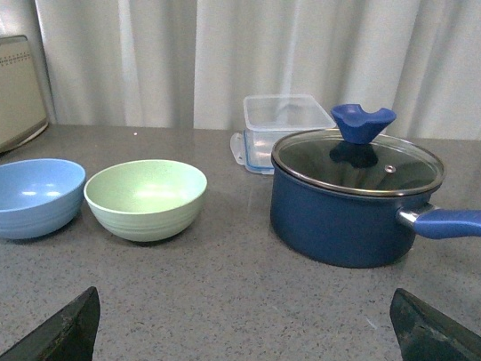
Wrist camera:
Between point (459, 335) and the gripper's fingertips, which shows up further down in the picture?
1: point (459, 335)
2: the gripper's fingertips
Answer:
1
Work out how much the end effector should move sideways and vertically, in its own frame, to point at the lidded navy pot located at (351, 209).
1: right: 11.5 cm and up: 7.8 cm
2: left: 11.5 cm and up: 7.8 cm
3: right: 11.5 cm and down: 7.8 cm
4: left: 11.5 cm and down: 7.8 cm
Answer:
3
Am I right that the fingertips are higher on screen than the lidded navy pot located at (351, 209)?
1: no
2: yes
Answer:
1
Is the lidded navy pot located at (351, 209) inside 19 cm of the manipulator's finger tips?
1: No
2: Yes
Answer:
1
